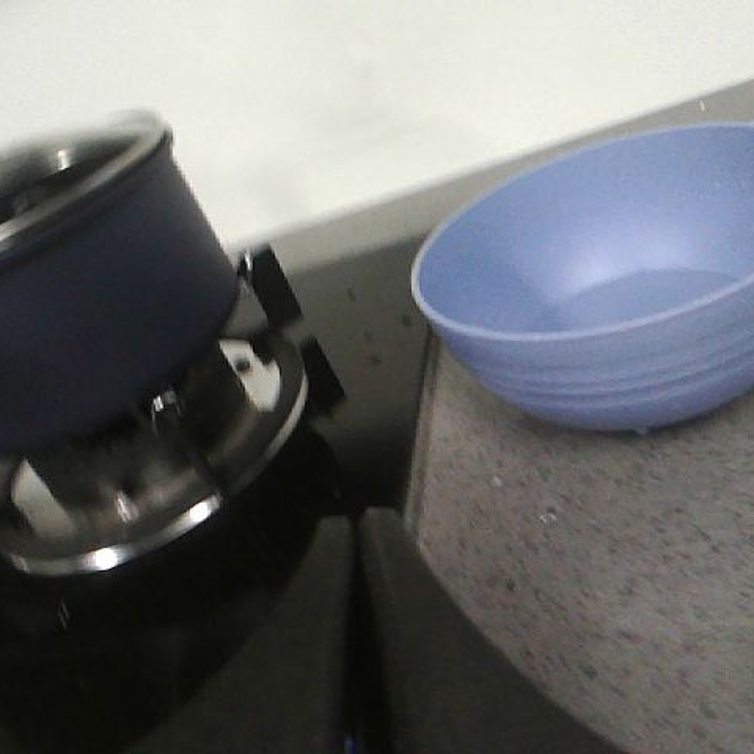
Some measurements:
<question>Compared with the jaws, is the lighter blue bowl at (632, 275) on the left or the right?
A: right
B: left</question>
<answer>A</answer>
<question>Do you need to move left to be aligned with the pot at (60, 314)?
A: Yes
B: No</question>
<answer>A</answer>
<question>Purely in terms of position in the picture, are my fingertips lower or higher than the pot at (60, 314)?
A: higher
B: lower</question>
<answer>B</answer>
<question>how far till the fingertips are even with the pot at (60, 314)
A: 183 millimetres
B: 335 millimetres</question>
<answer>A</answer>
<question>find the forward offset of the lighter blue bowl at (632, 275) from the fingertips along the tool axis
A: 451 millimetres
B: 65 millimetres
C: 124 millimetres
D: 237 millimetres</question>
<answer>D</answer>
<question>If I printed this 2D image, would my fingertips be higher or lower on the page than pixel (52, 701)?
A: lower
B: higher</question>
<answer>B</answer>
